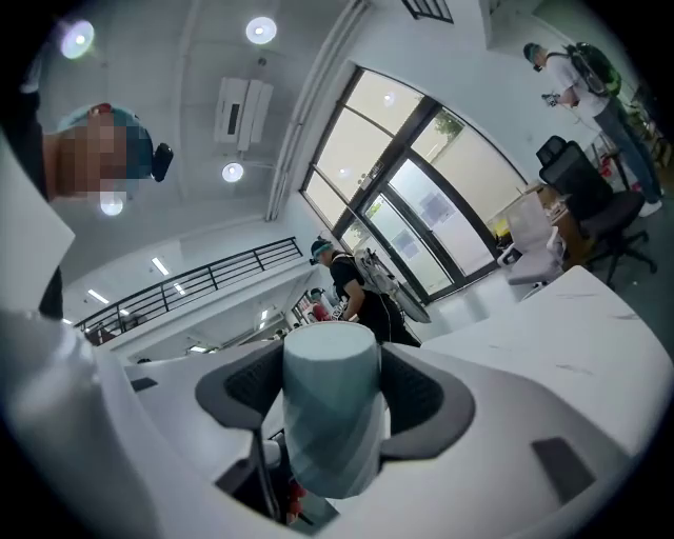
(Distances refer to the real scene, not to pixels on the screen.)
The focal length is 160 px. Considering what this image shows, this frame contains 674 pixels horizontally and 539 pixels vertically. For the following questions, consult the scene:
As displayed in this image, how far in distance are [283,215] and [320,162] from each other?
2160 mm

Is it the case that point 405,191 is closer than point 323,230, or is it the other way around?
point 405,191

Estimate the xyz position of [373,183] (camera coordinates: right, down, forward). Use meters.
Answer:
(0.765, -1.609, 2.877)

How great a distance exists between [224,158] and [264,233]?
96.36 inches

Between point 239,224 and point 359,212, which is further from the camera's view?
point 239,224

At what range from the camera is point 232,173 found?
3.129 metres

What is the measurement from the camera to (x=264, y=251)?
4369 millimetres

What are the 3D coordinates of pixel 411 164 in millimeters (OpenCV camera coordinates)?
(1316, -1727, 2300)

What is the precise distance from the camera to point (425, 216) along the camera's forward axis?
2467 millimetres

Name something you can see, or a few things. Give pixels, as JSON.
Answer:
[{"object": "cup", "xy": [333, 421]}]

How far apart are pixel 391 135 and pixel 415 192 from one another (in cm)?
113.7

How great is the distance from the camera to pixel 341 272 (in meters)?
1.152

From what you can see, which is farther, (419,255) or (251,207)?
(251,207)

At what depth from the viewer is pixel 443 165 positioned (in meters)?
1.955

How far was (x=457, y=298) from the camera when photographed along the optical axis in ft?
7.354

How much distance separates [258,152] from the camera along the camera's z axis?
11.670 ft

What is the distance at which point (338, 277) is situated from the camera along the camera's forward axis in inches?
45.88

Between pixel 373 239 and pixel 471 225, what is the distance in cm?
192.3
